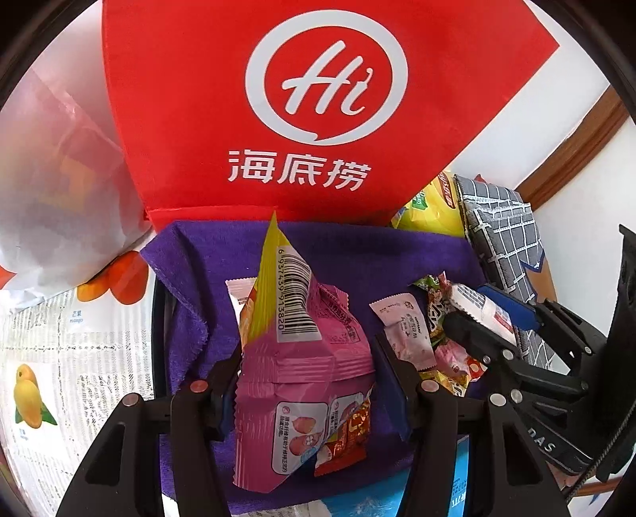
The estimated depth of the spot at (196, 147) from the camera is 11.5 centimeters.
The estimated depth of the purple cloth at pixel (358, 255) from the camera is 23.1 centimeters.
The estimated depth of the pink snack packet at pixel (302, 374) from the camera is 7.9 centimeters.
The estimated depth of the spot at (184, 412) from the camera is 6.1 centimeters.
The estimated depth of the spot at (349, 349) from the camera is 9.2 centimeters.
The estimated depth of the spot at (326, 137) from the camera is 12.7 centimeters.
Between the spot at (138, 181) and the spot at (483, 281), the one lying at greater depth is the spot at (483, 281).
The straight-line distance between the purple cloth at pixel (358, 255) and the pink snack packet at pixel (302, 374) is 16.8 centimeters.
